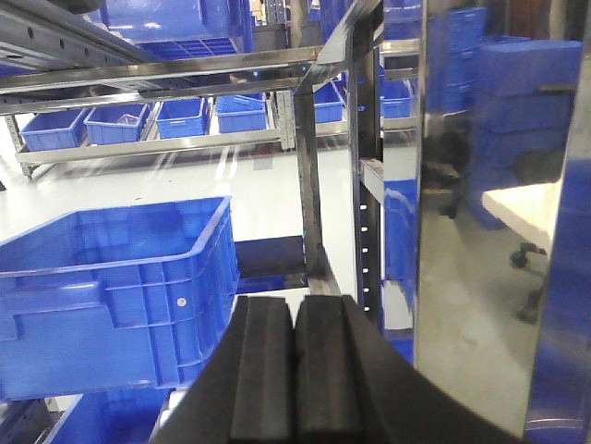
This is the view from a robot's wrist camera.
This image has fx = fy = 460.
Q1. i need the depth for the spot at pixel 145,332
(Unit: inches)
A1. 21.9 inches

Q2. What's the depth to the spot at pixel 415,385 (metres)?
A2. 0.077 metres

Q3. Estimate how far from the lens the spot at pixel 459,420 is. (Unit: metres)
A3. 0.068 metres

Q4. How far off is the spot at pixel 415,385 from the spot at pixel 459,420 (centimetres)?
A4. 1.0 centimetres

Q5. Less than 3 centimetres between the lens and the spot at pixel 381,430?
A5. No

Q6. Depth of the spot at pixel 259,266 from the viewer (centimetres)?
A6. 88.9 centimetres

